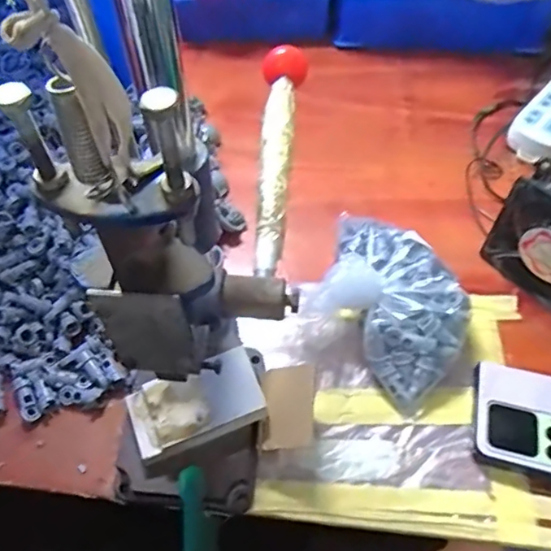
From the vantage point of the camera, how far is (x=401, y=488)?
451 mm

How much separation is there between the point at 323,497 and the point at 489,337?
0.225 meters

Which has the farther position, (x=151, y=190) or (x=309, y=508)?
(x=309, y=508)

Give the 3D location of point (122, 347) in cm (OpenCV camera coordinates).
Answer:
(-9.6, 4.5, 33.1)

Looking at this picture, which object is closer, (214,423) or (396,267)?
(214,423)

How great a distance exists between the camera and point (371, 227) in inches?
22.05

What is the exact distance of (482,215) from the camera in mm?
635

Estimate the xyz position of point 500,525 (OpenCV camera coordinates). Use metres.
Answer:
(0.177, 0.198, 0.437)

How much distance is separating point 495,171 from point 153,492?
0.529 meters

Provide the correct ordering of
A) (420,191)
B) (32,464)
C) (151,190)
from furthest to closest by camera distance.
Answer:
(420,191)
(32,464)
(151,190)

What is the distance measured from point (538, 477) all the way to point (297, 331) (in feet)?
0.778

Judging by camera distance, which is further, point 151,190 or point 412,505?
point 412,505

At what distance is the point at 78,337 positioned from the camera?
1.725 ft

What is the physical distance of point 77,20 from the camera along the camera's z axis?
202 mm

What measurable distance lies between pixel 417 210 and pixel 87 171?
501 millimetres

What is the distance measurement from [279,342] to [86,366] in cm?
18.8

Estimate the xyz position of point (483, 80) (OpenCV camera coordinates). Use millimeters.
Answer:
(294, -277, 787)

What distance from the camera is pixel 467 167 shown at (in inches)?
26.14

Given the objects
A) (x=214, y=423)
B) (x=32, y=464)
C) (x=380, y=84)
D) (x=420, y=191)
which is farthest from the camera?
(x=380, y=84)

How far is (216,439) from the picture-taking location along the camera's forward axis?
0.450 metres

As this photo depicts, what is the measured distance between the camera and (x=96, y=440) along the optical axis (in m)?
0.480

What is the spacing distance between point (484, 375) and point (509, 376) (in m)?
0.021

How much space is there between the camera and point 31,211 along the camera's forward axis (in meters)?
0.550
